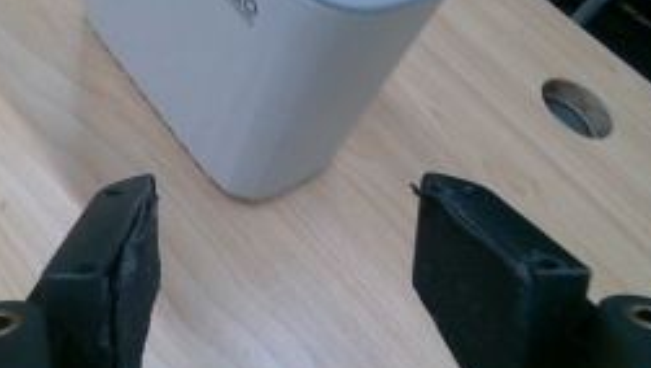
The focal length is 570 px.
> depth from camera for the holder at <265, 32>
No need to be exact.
18 cm
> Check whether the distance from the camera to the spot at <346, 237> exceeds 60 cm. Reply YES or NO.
NO
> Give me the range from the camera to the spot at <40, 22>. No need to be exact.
26 cm
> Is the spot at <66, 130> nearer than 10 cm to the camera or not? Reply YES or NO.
NO
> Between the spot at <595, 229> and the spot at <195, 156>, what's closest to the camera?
the spot at <195, 156>
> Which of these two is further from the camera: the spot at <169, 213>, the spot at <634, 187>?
the spot at <634, 187>
